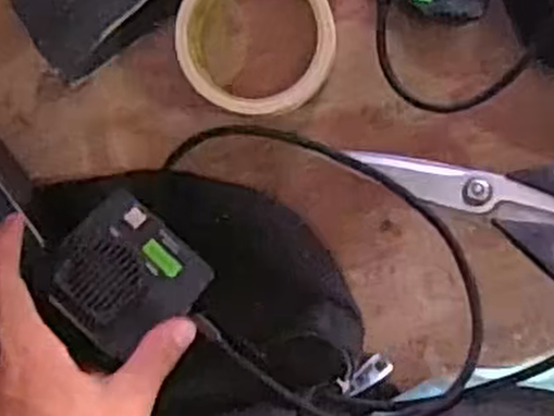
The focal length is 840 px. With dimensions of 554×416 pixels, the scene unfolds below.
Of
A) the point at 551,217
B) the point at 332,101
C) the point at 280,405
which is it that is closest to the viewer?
the point at 551,217

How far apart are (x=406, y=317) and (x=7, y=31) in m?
0.313

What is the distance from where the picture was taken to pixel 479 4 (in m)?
0.464

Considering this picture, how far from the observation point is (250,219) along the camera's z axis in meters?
0.511

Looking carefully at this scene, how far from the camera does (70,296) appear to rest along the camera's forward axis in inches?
17.98

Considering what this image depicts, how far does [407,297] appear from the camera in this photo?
0.505m

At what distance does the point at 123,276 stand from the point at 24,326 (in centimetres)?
7.2

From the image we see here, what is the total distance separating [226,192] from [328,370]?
124 mm

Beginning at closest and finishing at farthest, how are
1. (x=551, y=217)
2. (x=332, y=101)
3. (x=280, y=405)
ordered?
(x=551, y=217) → (x=280, y=405) → (x=332, y=101)

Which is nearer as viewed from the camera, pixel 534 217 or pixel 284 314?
pixel 534 217

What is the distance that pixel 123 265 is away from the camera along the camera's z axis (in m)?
0.471

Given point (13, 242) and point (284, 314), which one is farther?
point (284, 314)

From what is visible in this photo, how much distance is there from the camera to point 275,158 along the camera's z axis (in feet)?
1.700

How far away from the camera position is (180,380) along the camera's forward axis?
1.563ft

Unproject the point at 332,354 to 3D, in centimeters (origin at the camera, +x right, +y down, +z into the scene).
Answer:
(3.3, 8.5, 49.1)

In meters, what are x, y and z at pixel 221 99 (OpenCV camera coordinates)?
(-0.033, -0.064, 0.496)

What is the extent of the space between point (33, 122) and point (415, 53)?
0.243 meters

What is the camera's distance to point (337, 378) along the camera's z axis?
0.487 meters

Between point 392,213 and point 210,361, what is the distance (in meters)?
0.138

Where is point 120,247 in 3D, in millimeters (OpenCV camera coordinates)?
(-88, 22, 473)

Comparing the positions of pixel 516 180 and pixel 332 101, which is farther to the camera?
pixel 332 101

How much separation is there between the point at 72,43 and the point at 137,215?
11.6cm

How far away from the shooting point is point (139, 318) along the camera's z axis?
0.468 meters
